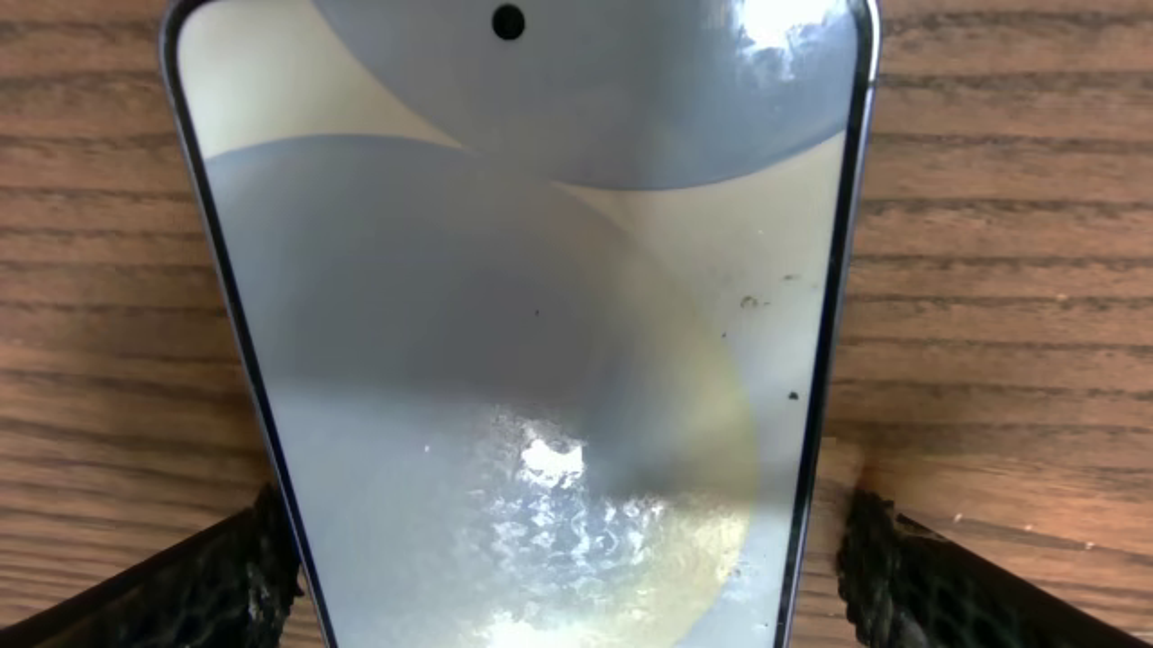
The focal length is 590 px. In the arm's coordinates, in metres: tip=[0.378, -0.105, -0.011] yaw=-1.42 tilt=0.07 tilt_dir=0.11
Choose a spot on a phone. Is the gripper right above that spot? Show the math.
Phone: at (526, 188)
Where the gripper would land: (572, 531)
Offset right in the picture ≈ -0.006 m
Offset up in the picture ≈ 0.056 m
Picture right, in the arm's axes = (cos(yaw), sin(yaw)) = (cos(-1.42), sin(-1.42)) = (0.150, -0.989)
Picture up, in the arm's axes = (-sin(yaw), cos(yaw)) = (0.989, 0.150)
Move = offset right · picture right + offset up · picture up = -0.006 · (0.150, -0.989) + 0.056 · (0.989, 0.150) = (0.054, 0.014) m
Target = tip + move = (0.378, -0.105) + (0.054, 0.014) = (0.432, -0.091) m
Distance to move = √(0.054² + 0.014²) = 0.056 m
Lined up (within 0.02 m)? 0.056 ≥ 0.02, so no
